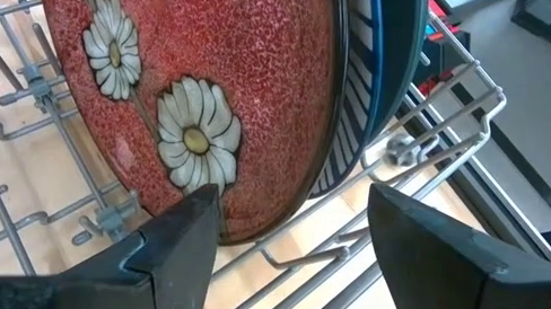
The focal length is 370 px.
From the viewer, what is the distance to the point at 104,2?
19.9 cm

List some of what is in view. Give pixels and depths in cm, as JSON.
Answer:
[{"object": "striped plate", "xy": [355, 105], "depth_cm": 11.1}]

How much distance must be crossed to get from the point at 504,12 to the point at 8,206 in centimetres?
219.1

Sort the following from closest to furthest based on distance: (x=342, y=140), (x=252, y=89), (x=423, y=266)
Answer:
1. (x=423, y=266)
2. (x=342, y=140)
3. (x=252, y=89)

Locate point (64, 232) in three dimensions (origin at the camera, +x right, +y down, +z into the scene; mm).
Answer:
(-128, 48, 224)

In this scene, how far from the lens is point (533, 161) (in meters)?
1.450

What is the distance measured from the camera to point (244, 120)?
15.2 cm

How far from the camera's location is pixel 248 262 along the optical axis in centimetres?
24.1

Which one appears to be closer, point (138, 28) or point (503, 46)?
point (138, 28)

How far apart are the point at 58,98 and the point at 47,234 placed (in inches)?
3.62

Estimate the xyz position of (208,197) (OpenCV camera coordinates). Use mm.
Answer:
(-17, 11, 94)

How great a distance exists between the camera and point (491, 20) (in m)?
1.766

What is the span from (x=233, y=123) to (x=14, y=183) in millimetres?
166

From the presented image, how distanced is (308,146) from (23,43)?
0.259 metres

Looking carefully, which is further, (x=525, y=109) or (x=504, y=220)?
(x=525, y=109)

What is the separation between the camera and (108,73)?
22.0 centimetres

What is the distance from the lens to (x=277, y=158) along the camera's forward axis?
0.142 metres

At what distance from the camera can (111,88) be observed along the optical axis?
0.729ft
